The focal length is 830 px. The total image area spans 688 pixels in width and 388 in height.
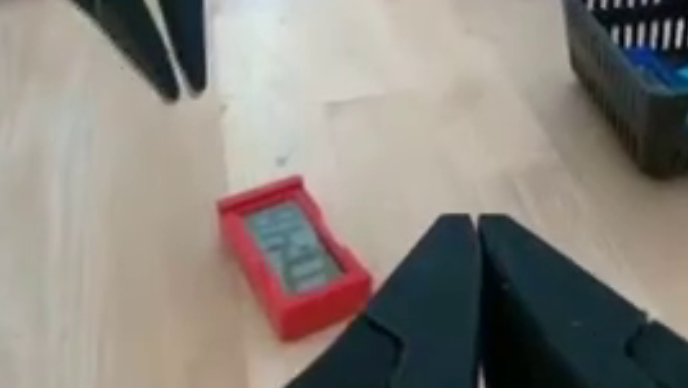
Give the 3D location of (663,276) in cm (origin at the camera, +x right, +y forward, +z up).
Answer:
(11.6, 30.0, -2.9)

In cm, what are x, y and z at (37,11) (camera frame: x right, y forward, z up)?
(-17.3, 47.1, 10.3)

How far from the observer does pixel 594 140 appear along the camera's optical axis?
0.361 m

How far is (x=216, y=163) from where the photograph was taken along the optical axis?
14.22 inches

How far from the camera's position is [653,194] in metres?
0.332

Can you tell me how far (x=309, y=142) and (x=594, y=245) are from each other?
13.0 cm

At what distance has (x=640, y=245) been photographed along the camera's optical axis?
0.311m

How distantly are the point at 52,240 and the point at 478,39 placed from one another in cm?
22.9

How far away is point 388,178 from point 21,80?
0.198m

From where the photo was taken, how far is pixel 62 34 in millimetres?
450

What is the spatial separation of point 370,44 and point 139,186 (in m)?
0.146

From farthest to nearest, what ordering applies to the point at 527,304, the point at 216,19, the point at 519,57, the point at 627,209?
the point at 216,19, the point at 519,57, the point at 627,209, the point at 527,304

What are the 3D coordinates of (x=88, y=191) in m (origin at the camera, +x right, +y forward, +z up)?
(-0.105, 0.350, 0.002)

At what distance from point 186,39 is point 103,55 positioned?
0.194 metres

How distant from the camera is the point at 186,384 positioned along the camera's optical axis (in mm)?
276

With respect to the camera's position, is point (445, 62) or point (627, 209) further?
point (445, 62)

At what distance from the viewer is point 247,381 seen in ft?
0.904

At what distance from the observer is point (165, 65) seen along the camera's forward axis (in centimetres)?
25.4

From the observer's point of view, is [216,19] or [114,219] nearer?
[114,219]

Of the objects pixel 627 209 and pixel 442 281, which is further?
pixel 627 209

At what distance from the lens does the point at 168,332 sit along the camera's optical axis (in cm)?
29.3

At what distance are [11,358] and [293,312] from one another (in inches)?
3.72

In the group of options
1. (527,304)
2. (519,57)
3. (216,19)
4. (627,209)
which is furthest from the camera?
(216,19)
